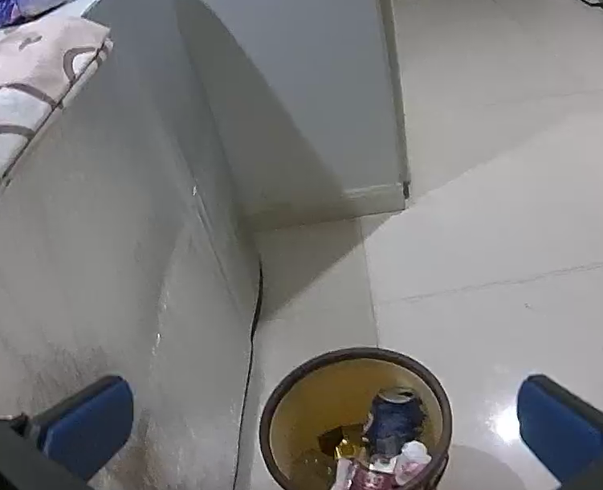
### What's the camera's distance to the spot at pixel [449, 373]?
I'd say 3.5 feet.

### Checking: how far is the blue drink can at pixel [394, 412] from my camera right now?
Depth: 2.6 feet.

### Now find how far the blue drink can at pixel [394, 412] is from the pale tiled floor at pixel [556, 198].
~2.8 feet

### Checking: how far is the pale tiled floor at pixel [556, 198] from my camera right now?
About 4.5 feet.

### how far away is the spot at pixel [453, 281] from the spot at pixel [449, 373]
Somewhere around 0.8 feet.

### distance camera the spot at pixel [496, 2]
The depth is 8.2 feet.

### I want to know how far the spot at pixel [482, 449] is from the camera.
That's 3.1 feet.

